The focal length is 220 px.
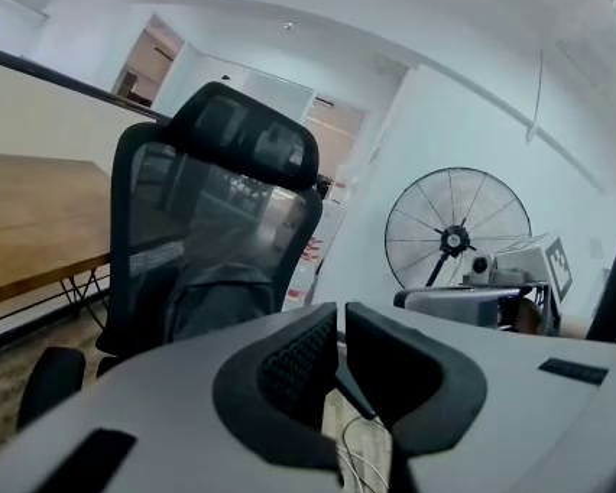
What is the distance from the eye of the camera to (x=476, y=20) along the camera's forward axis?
2.586 ft

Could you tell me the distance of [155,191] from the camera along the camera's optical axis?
420 mm

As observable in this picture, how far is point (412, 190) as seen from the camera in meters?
1.078

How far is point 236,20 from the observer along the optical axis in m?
2.102

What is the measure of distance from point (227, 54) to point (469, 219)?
393.5cm

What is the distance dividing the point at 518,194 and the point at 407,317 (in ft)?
5.980

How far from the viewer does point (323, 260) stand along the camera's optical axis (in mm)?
1660

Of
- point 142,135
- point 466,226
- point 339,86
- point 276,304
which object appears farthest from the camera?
point 339,86

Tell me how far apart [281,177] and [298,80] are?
3113 millimetres

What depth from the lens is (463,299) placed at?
5.40 inches

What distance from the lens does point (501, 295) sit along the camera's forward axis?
0.138 meters

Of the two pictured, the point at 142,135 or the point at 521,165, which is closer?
the point at 142,135

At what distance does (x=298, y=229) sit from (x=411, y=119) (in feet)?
3.852

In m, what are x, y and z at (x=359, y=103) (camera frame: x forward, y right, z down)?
(2.656, 0.719, -2.069)

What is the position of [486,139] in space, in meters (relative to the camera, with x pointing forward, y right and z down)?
(1.083, 1.235, -0.693)

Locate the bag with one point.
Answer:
(208, 307)

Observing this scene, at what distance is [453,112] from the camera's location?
108.9 centimetres

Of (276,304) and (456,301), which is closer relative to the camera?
(456,301)
